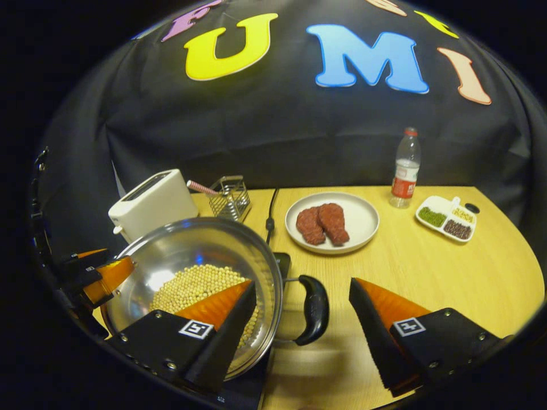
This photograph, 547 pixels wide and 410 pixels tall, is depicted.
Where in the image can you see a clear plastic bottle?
(405, 165)

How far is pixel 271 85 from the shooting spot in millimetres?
411

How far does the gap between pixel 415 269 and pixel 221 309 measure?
318 mm

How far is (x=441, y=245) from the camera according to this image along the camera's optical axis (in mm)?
249

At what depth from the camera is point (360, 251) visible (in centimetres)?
30.7

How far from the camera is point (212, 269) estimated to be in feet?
0.827

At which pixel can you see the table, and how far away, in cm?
(435,273), 20.6 cm

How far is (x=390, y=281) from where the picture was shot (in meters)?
0.231

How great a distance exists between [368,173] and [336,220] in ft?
0.830

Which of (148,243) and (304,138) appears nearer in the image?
(148,243)

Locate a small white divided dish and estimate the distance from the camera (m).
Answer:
(429, 206), 0.343 m

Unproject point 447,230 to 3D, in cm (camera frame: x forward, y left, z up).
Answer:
(25.9, -37.2, -6.3)

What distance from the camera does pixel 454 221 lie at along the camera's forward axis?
0.892ft

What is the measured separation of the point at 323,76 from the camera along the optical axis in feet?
1.203

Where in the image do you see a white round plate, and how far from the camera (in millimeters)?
(362, 225), 359 millimeters

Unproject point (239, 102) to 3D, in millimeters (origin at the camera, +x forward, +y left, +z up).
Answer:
(455, 111, 339)

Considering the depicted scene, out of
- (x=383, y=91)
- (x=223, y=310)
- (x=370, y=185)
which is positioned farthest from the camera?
(x=370, y=185)

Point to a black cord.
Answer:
(269, 220)

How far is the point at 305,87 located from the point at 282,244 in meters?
0.462

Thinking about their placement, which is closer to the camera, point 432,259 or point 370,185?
point 432,259

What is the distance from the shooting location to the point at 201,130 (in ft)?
1.724

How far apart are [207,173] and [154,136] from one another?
0.291m
